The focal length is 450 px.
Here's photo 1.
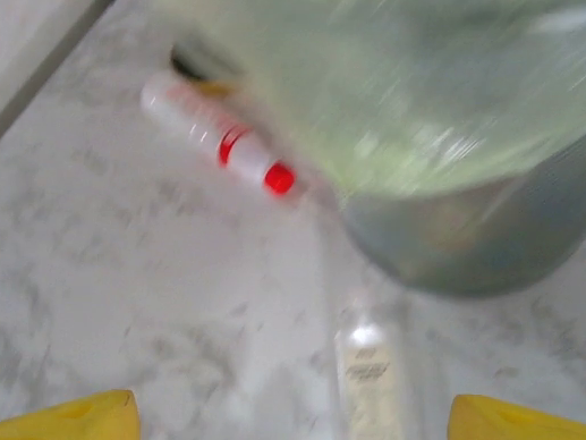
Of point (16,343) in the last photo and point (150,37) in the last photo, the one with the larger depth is point (150,37) in the last photo.
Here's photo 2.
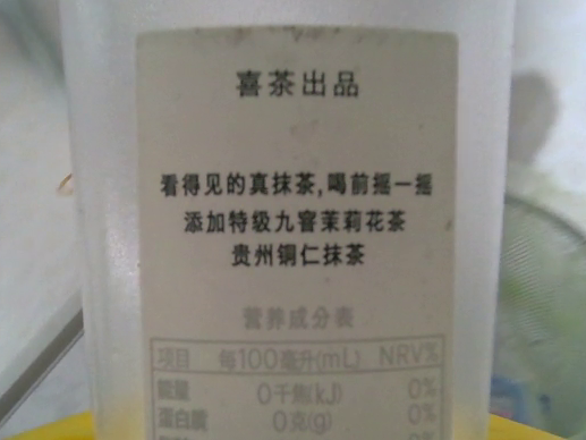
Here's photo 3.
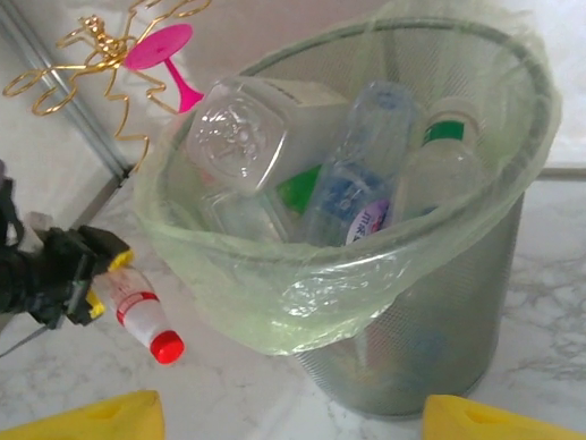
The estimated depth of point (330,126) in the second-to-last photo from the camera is 2 in.
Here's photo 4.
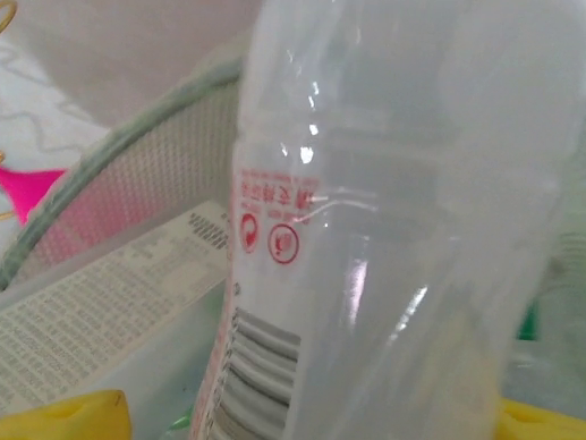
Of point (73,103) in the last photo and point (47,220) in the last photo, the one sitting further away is point (73,103) in the last photo.
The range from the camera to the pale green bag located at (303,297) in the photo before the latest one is 9 in.
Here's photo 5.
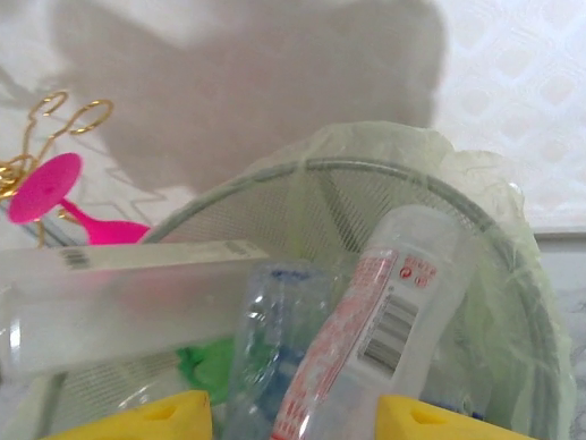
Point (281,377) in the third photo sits 19 in from the camera.
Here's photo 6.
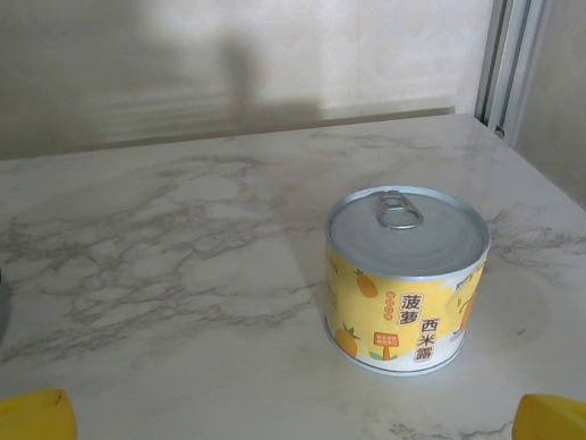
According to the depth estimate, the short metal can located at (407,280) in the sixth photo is 7 in from the camera.
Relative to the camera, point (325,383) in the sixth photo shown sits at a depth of 8 in.
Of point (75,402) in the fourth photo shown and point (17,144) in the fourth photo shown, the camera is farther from point (17,144) in the fourth photo shown.
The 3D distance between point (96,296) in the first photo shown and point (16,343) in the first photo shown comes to 4 in.
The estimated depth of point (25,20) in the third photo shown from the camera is 29 in.
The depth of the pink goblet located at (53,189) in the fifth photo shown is 14 in.
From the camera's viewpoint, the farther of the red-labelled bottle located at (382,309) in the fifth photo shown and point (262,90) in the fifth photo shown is point (262,90) in the fifth photo shown.
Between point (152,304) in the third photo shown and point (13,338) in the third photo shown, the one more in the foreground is point (152,304) in the third photo shown.
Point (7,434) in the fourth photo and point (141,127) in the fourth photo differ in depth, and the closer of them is point (7,434) in the fourth photo.
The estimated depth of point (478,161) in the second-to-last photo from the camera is 9 in.
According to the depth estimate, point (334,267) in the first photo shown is 16 in from the camera.
